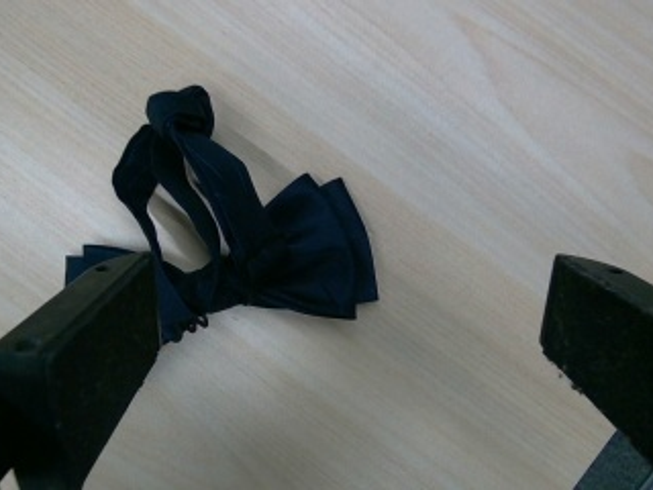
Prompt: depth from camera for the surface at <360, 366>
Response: 17.3 centimeters.

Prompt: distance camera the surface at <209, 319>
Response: 17.2 centimeters.

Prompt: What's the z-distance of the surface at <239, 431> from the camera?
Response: 17.2 centimeters.

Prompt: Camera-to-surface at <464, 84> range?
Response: 17.4 centimeters.

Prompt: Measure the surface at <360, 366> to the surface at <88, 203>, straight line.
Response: 12.4 centimeters.

